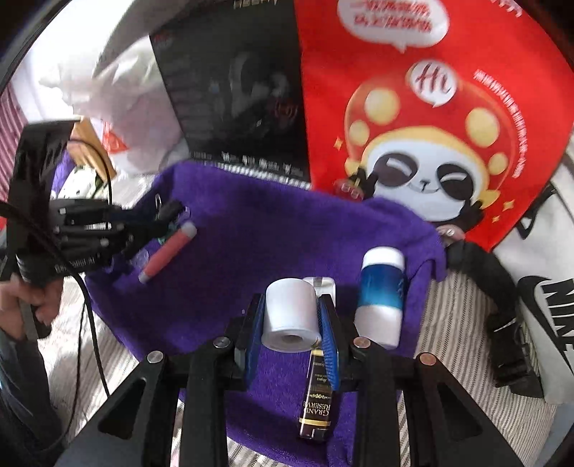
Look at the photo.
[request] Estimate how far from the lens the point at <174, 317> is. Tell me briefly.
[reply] Seen from the camera, the point at <174, 317> lies at a depth of 0.181 meters.
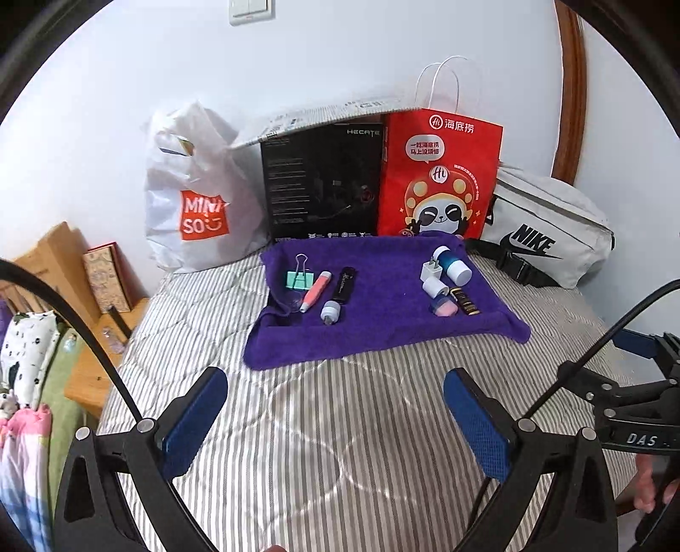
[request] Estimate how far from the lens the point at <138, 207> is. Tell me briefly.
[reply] Seen from the camera, the point at <138, 207> lies at a depth of 0.499 meters.
